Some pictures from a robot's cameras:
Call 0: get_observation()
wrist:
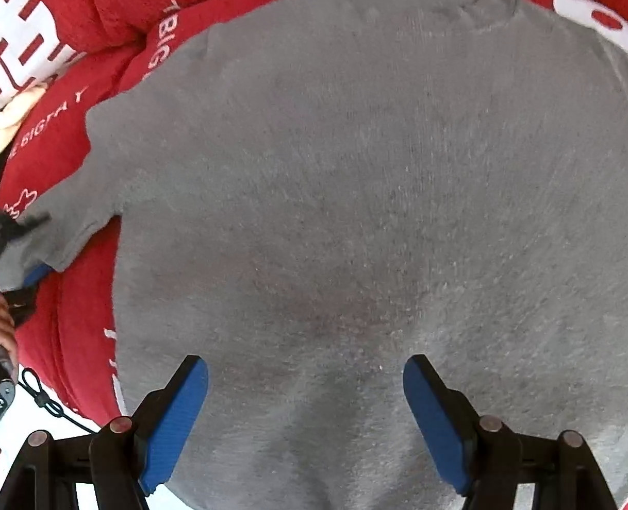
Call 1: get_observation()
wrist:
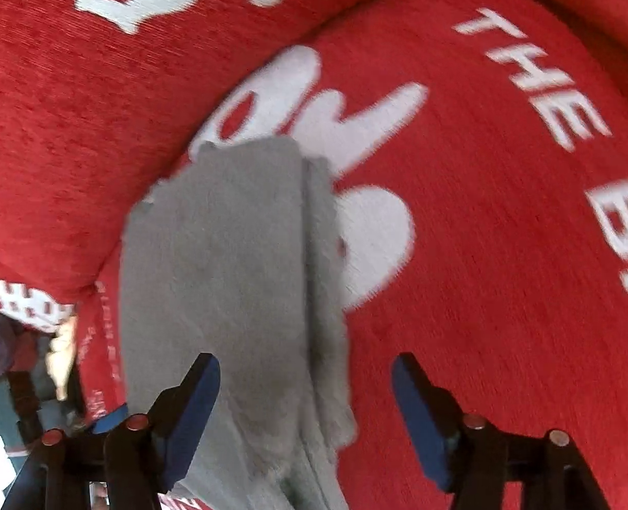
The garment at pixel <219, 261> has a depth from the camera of 192mm.
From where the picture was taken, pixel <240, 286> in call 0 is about 175mm away.
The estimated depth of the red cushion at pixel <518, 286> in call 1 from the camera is 113mm.
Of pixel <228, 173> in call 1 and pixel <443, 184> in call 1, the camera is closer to pixel <443, 184> in call 1.
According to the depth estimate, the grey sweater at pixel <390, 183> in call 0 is 161mm from the camera.
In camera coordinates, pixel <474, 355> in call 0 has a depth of 135mm.
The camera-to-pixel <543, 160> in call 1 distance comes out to 112mm.
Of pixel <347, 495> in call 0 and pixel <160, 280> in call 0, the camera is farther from pixel <160, 280> in call 0.
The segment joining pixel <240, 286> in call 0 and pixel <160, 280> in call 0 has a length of 63mm.
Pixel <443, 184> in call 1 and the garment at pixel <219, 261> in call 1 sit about 136mm from each other.
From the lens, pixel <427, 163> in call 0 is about 157mm away.
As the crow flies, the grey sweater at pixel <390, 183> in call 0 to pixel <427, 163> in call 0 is 24mm.
